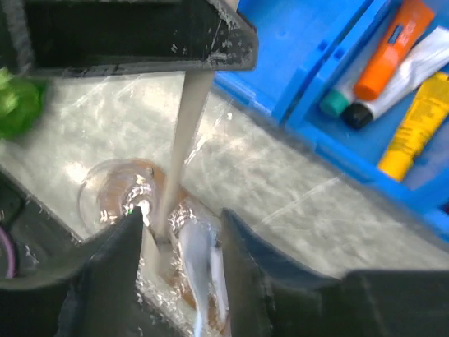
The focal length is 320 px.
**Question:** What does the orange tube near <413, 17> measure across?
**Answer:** Around 0.031 metres, I'd say.

